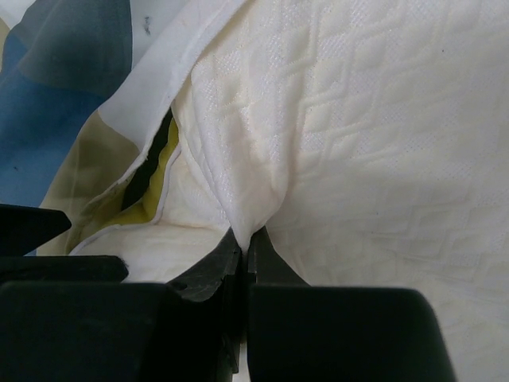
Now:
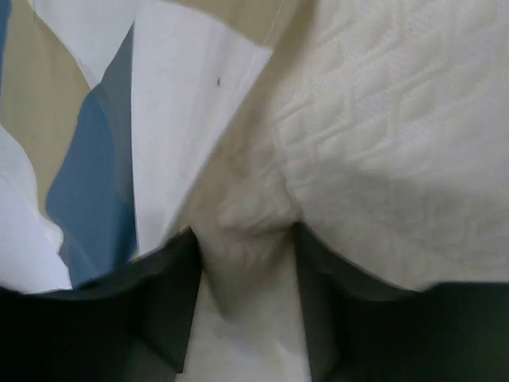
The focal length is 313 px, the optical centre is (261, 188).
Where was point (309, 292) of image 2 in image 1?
on the gripper
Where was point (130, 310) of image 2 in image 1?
on the gripper
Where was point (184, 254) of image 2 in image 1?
on the gripper
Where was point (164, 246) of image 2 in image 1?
on the gripper
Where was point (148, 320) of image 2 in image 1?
on the gripper
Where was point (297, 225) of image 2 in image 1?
on the gripper
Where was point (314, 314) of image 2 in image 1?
on the gripper
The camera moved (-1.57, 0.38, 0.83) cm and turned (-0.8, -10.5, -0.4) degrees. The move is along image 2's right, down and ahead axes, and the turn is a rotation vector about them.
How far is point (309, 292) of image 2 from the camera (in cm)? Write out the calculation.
In image 1: it moves with the camera, so can't triangulate
Depth ≈ 9.7 cm
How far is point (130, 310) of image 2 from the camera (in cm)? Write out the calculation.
In image 1: it moves with the camera, so can't triangulate
Depth ≈ 6.4 cm
